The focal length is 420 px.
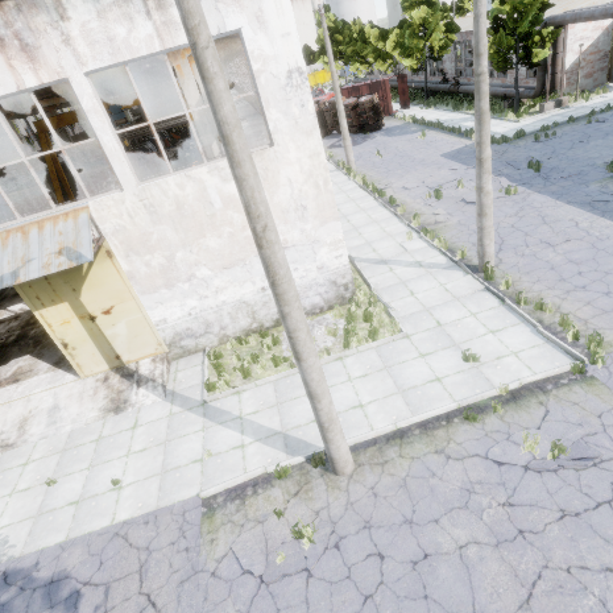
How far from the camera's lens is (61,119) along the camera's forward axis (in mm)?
27978

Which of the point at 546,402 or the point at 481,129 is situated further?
the point at 481,129

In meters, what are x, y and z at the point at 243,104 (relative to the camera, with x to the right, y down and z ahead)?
(-5.43, -17.49, 38.10)

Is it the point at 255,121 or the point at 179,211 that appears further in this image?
the point at 255,121

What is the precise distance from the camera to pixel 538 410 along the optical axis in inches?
339

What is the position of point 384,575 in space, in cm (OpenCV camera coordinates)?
(129, 446, 670)

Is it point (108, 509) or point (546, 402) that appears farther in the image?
point (108, 509)

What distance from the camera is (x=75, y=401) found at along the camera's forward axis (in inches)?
516

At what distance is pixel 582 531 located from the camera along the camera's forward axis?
6.43 m

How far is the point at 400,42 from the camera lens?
135 feet

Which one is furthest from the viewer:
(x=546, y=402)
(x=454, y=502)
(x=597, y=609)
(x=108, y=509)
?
(x=108, y=509)

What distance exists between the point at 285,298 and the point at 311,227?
6722 mm

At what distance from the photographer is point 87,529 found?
9.15 metres

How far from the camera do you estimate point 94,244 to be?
39.1 ft

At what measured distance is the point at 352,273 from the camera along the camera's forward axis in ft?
49.4

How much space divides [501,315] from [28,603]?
12.6m

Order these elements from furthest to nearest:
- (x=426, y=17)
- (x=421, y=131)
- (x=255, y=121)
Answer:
(x=426, y=17) → (x=421, y=131) → (x=255, y=121)

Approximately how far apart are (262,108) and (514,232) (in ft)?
33.0

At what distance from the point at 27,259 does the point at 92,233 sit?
1.60 meters

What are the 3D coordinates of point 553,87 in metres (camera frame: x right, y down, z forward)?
(16.62, -14.65, 28.44)

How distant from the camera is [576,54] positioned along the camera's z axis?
29531 millimetres

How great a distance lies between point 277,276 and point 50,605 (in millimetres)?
7651

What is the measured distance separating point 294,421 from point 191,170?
7071 millimetres
